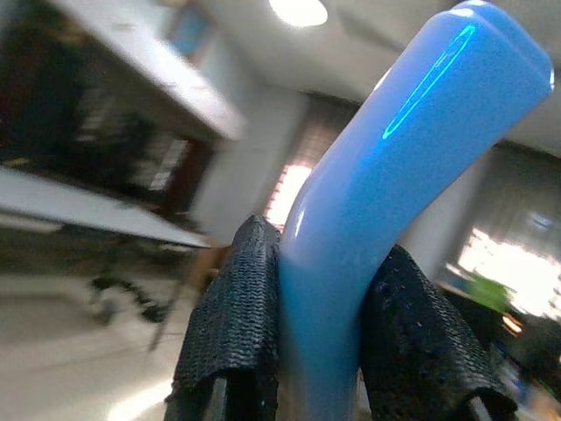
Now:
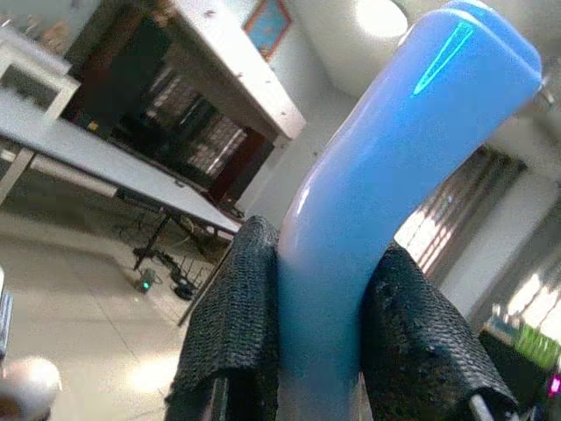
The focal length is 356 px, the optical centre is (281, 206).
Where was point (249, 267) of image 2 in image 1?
on the gripper
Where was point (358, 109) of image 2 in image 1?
moved
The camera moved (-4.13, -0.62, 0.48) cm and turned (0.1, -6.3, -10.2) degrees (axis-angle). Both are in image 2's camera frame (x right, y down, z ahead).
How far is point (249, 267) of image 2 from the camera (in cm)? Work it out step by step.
Match in image 1: it moves with the camera, so can't triangulate
Estimated depth ≈ 7.0 cm
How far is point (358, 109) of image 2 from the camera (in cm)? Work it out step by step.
Match in image 1: it moved, so can't triangulate
Estimated depth ≈ 7.5 cm
